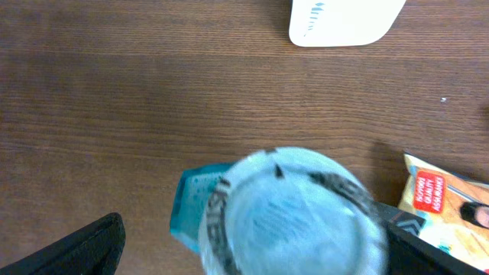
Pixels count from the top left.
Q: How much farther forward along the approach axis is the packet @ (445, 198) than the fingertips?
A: 6.4 centimeters.
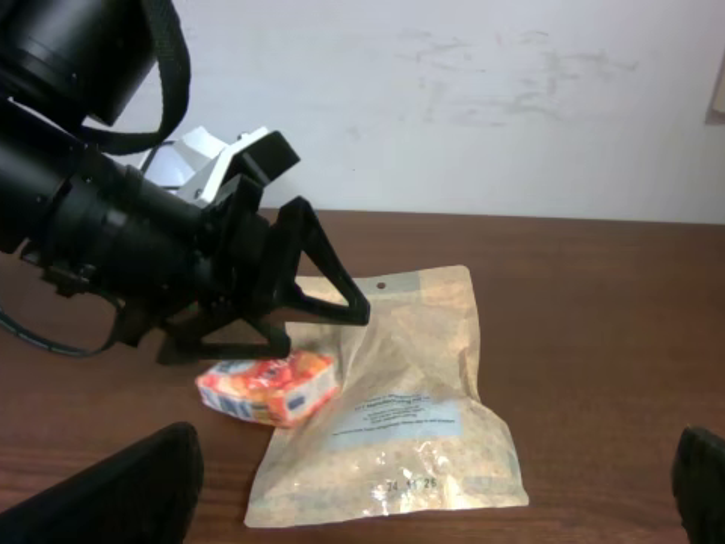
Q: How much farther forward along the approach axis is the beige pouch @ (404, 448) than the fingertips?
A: 12.9 centimeters.
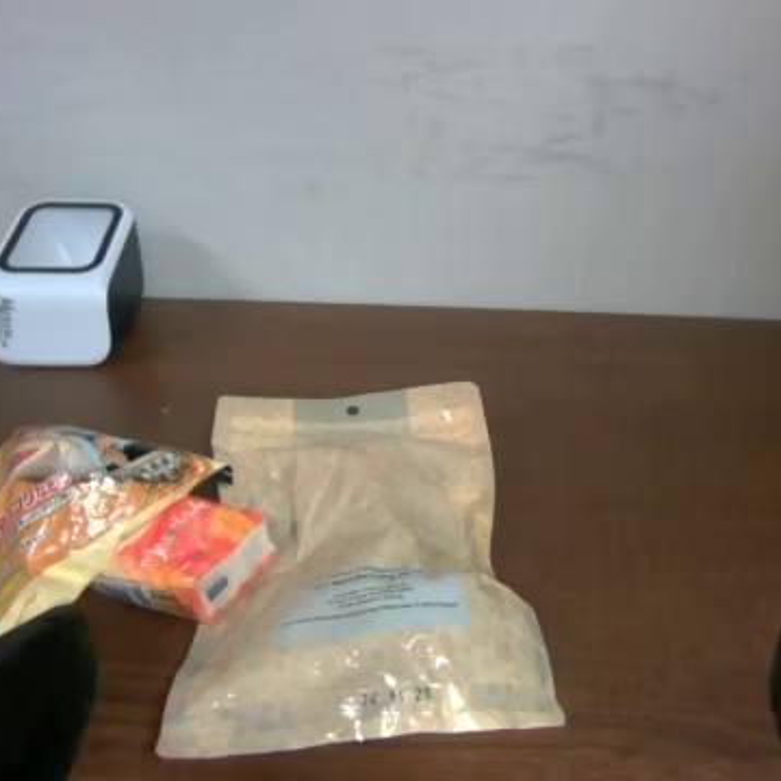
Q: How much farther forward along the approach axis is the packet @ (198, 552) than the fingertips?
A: 17.1 centimeters.
